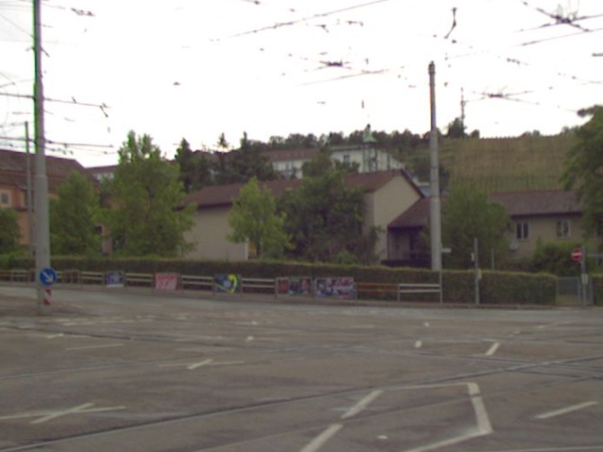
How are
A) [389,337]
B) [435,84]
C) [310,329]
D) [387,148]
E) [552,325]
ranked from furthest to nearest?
[387,148] > [435,84] > [552,325] > [310,329] > [389,337]

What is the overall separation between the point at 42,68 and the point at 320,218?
37.4 metres

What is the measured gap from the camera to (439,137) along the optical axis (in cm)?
4946

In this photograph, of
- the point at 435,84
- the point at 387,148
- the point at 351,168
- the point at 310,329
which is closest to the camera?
the point at 310,329

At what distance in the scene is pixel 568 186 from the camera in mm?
71897

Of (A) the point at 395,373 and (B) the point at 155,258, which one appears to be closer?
(A) the point at 395,373

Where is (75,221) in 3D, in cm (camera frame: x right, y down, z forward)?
(-1753, -27, 7230)

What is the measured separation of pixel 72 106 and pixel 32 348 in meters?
23.0

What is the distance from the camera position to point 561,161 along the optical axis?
221ft

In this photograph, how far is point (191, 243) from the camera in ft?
179

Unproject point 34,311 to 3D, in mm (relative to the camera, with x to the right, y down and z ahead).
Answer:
(-4540, 1417, 15768)

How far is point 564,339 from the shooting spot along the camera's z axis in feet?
45.2

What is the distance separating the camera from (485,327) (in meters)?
15.3

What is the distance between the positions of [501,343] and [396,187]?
2444 inches

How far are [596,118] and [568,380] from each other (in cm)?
5733

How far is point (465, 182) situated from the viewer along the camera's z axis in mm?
53643

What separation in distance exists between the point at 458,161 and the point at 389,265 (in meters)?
9.61

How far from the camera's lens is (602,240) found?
6931 cm

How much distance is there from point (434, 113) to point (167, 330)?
1515 inches

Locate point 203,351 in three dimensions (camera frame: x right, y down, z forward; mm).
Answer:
(-1090, 1369, 10279)

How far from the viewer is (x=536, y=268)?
5018cm

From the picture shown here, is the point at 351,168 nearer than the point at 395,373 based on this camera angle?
No

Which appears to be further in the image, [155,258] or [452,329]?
[155,258]
